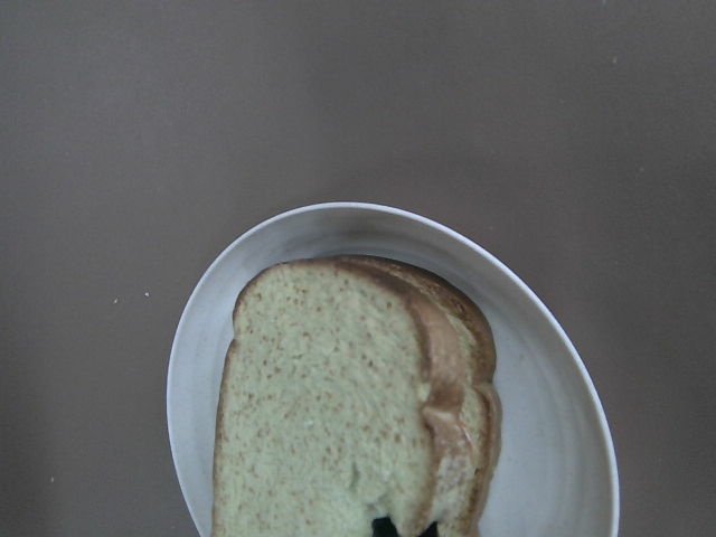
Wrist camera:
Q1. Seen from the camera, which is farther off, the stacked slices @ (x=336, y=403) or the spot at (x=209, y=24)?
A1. The spot at (x=209, y=24).

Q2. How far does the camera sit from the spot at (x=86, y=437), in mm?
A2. 338 millimeters.

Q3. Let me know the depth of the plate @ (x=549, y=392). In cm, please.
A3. 19.6 centimeters.

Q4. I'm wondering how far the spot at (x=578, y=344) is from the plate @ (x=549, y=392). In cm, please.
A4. 2.2 centimeters.

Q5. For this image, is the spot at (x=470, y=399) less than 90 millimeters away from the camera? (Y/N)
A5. N.

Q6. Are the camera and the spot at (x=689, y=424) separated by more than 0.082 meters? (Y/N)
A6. Y.

